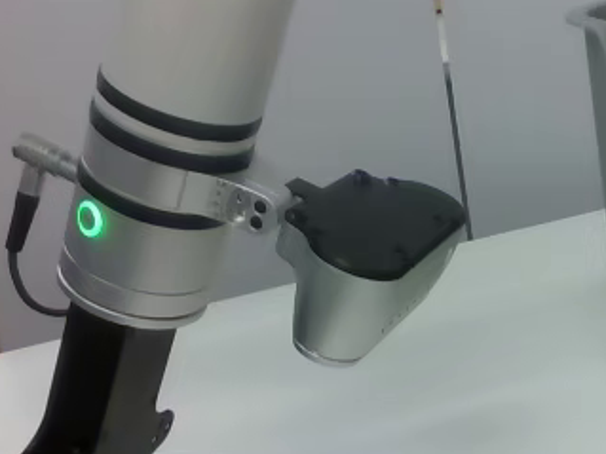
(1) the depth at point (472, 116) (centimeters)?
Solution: 94.2
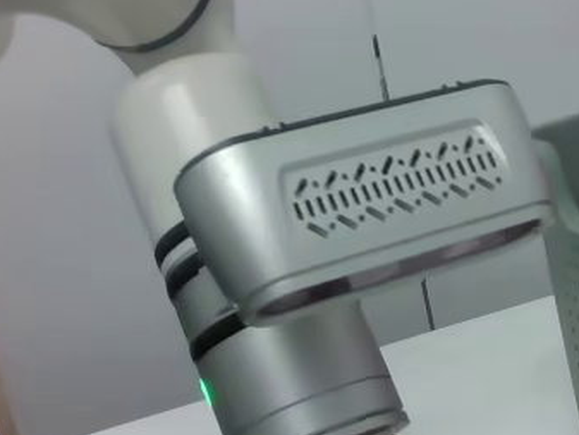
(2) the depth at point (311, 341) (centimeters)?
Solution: 35.1
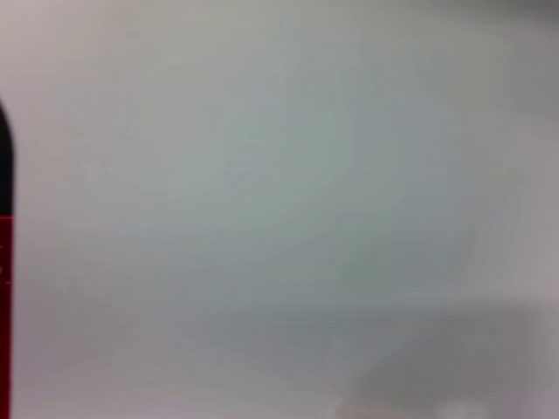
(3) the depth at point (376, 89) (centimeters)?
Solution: 21.7
